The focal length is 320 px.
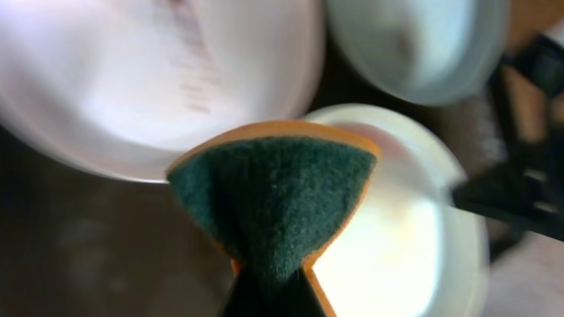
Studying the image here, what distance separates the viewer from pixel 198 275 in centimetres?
19.7

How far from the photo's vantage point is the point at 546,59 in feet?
0.612

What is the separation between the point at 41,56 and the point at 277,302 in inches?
7.13

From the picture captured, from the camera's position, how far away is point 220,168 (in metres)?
0.086

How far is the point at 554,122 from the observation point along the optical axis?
193 millimetres

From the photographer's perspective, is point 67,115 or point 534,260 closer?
point 67,115

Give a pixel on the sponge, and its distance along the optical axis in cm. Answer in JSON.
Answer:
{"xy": [274, 193], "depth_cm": 8.1}

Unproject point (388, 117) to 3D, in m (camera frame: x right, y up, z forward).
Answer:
(0.076, 0.030, 0.231)

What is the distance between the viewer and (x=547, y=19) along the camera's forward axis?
1.126 ft

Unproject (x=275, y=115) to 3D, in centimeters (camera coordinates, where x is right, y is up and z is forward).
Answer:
(-0.4, 2.8, 21.1)

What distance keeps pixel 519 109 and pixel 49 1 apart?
1.280 ft

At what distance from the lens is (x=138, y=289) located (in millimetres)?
185

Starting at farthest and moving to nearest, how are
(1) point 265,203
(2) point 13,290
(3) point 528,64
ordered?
(3) point 528,64, (2) point 13,290, (1) point 265,203

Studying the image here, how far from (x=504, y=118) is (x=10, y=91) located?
376mm

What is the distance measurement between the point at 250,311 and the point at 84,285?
156mm

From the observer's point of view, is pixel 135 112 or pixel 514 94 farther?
pixel 514 94

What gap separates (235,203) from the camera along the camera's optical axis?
83 mm

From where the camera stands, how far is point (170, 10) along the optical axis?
7.66 inches
